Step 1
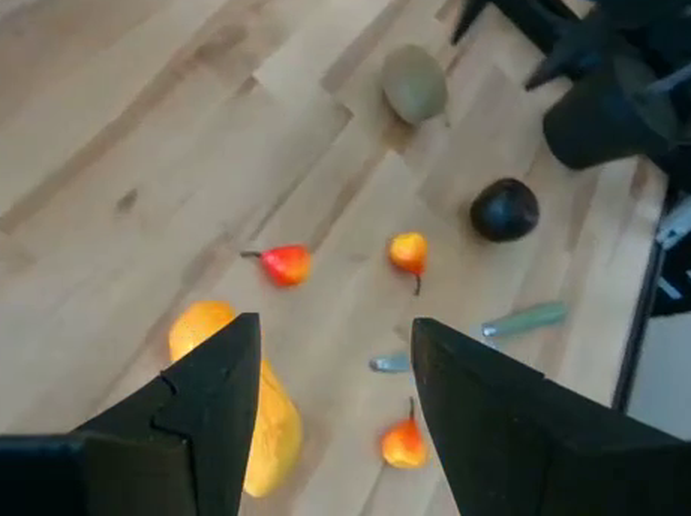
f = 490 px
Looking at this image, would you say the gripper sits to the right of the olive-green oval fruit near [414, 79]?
No
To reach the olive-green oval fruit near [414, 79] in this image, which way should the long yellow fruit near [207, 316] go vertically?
up
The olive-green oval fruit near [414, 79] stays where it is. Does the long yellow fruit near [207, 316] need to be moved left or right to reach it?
right
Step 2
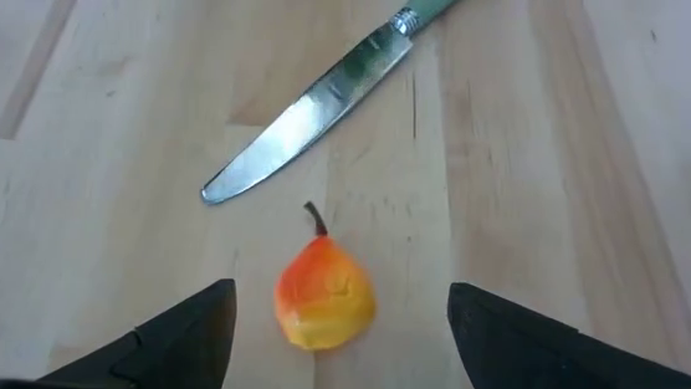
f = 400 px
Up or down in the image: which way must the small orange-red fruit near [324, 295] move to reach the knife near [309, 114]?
up
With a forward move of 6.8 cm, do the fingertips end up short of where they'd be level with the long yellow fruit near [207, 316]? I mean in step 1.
Yes
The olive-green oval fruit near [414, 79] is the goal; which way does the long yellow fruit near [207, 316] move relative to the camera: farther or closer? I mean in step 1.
farther
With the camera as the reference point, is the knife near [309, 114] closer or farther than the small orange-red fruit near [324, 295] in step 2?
farther
